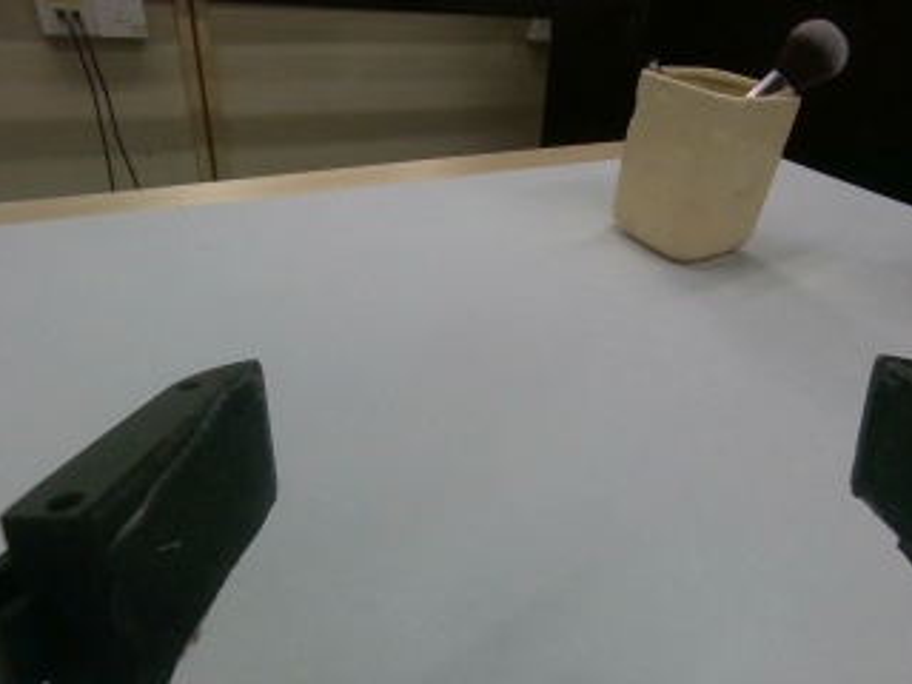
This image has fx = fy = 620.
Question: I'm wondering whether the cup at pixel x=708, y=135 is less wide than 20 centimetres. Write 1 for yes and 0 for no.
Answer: 1

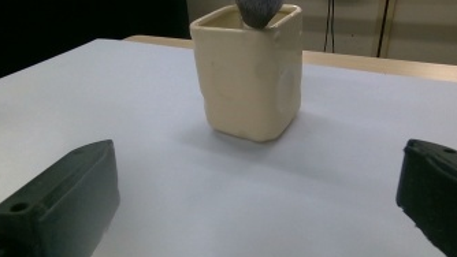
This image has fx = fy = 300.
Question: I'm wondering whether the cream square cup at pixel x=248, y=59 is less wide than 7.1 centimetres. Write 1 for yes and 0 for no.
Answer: 0

